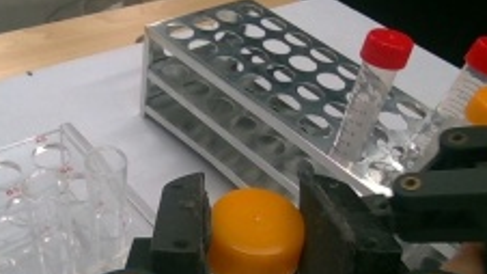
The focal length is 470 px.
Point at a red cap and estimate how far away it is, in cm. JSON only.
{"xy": [386, 44], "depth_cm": 20.3}
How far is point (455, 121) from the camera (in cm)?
24.4
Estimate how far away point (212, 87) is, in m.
0.302
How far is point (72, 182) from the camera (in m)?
0.207
